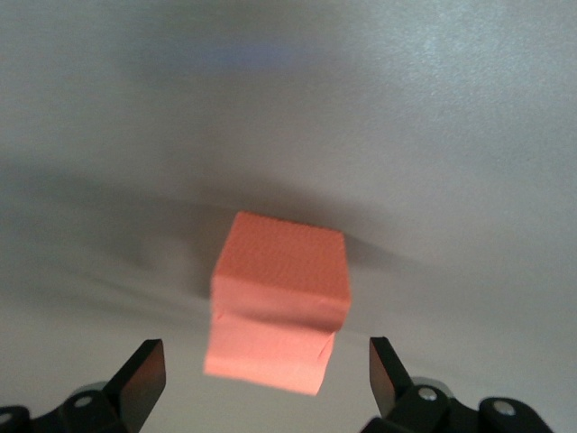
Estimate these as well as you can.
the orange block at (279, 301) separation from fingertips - 3.0 centimeters
